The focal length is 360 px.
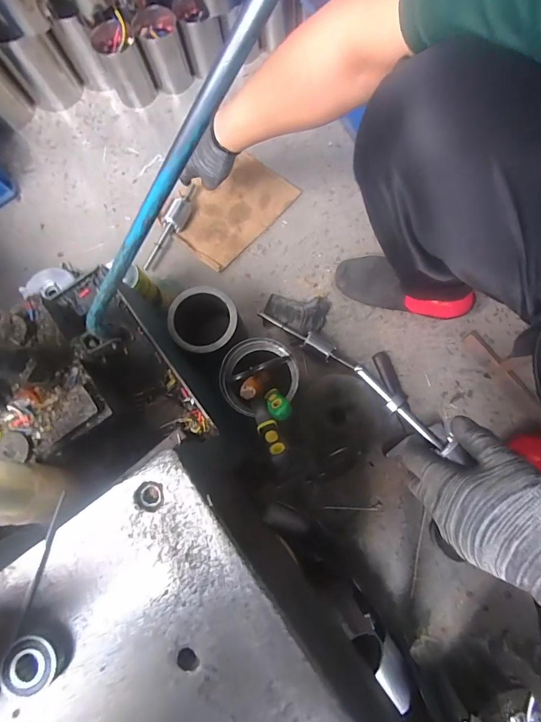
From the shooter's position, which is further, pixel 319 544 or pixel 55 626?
pixel 319 544

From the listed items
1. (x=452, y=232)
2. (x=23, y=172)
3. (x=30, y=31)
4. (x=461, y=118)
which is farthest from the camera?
(x=23, y=172)

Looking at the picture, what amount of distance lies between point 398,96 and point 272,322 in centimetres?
48.2

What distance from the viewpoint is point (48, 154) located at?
834 mm

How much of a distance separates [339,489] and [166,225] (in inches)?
24.69

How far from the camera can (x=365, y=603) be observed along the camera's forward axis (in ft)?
2.019

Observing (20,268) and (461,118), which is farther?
(20,268)

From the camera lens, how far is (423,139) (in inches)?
10.32

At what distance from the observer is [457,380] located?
68.6 cm

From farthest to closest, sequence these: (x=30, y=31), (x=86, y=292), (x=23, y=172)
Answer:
(x=23, y=172), (x=30, y=31), (x=86, y=292)

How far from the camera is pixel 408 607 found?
640mm

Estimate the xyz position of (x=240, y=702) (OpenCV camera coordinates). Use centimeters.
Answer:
(-1.7, 21.0, 24.5)

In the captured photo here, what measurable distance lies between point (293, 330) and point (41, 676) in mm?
560

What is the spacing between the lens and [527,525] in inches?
10.05

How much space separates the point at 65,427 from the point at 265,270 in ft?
1.650

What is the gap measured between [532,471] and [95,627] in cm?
32.8

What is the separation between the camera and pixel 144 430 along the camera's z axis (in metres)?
0.446

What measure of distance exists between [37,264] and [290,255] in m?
0.534

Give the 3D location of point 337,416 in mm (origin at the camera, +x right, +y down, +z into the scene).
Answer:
(120, 89, 633)

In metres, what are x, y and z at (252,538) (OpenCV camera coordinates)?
(-0.024, 0.264, 0.580)

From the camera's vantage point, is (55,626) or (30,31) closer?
(55,626)

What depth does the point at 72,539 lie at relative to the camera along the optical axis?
269 millimetres

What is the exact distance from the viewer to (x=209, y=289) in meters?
0.600
